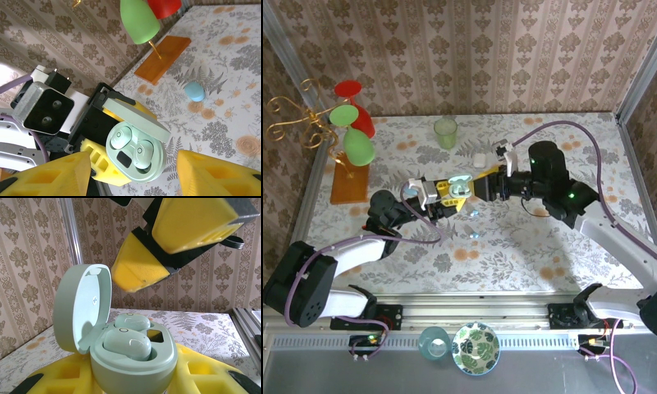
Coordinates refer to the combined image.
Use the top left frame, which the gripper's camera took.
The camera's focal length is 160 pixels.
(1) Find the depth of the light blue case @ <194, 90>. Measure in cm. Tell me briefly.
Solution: From where the picture was taken, the light blue case @ <194, 90> is about 41.7 centimeters away.
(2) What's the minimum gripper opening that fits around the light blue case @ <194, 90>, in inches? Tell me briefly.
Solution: The real width of the light blue case @ <194, 90> is roughly 2.4 inches.
